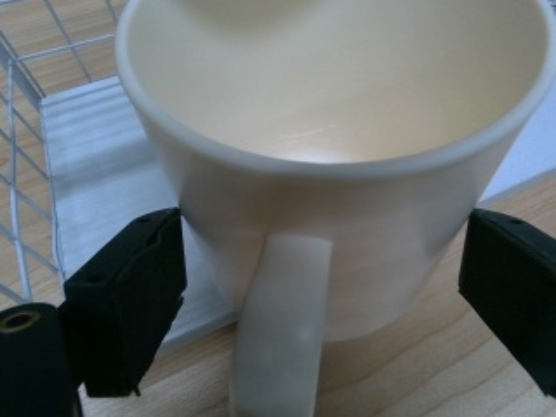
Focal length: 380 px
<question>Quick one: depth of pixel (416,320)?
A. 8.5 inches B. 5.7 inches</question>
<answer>B.</answer>
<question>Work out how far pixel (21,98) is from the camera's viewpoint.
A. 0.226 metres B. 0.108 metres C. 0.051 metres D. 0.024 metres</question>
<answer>A.</answer>
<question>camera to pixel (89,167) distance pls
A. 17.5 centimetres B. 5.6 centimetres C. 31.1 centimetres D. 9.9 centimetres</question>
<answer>A.</answer>
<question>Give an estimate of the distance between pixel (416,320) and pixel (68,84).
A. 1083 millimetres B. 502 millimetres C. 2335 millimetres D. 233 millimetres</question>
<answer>D.</answer>
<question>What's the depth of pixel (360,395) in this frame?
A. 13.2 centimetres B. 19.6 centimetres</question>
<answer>A.</answer>
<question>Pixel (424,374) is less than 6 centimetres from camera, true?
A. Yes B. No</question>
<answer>B.</answer>
